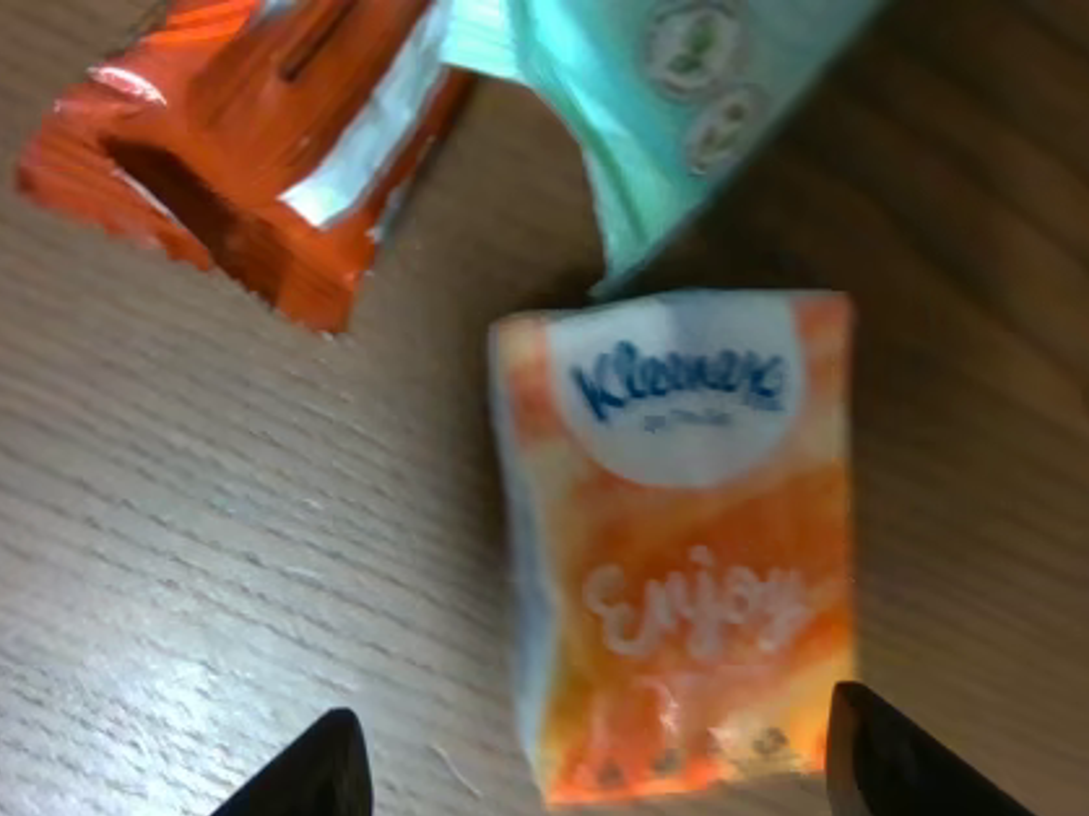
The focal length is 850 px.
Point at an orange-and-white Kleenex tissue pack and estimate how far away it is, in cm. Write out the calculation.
Pixel: (671, 393)
Edges: (667, 294), (705, 786)
Size in pixels = √((705 - 667)² + (786 - 294)²) = 493 px
Real size ≈ 7.1 cm
Distance = focal length × real size / size in pixels = 850 × 7.1 / 493 = 12.2 cm
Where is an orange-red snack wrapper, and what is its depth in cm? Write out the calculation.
Pixel: (232, 144)
Edges: (125, 49), (409, 178)
Size in pixels = √((409 - 125)² + (178 - 49)²) = 312 px
Real size ≈ 4.1 cm
Distance = focal length × real size / size in pixels = 850 × 4.1 / 312 = 11.2 cm
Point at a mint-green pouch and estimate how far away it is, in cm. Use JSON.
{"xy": [671, 79], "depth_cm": 10.7}
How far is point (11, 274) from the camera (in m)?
0.131
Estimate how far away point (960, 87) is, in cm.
14.9
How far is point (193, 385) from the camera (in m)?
0.136
